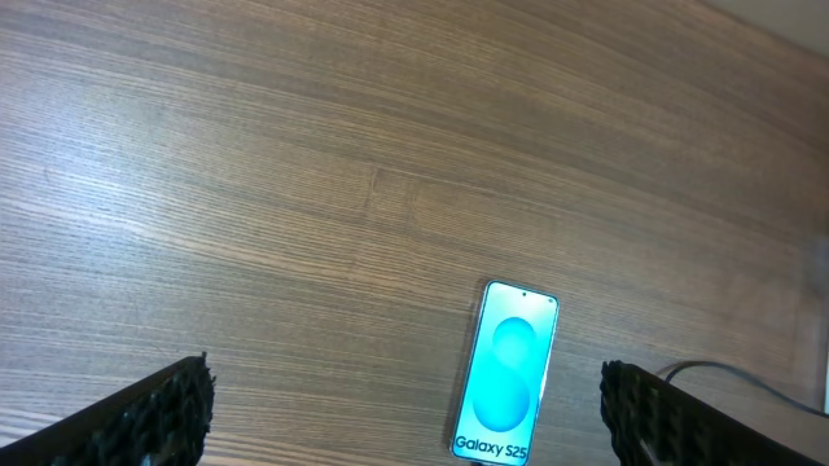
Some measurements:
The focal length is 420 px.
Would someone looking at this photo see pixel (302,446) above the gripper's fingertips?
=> no
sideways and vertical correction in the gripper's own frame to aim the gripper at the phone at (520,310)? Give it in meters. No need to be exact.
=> 0.09m to the right, then 0.14m down
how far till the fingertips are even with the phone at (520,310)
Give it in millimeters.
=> 224mm
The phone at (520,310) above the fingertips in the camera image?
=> yes
